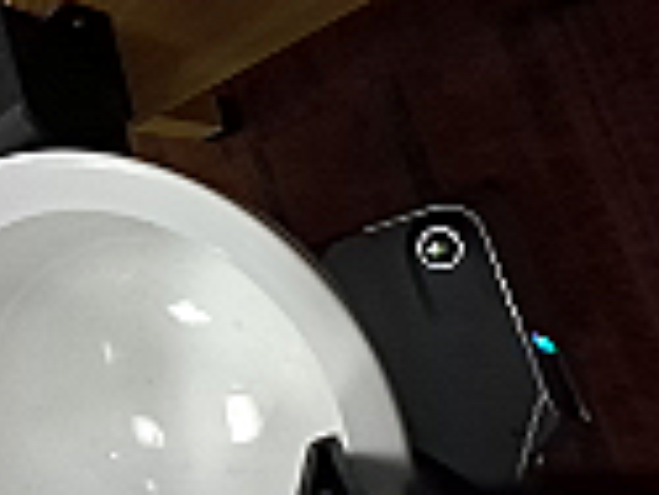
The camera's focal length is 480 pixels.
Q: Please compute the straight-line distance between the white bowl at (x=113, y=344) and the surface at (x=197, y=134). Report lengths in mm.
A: 902 mm
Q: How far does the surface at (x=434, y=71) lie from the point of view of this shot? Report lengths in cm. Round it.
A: Approximately 87 cm.
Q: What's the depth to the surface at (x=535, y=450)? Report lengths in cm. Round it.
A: The surface at (x=535, y=450) sits about 57 cm away.
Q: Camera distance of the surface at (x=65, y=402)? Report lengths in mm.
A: It's 161 mm away.
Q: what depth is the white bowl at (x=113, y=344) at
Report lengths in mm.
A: 161 mm, roughly.
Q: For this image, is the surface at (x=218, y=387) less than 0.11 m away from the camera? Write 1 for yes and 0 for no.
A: 0
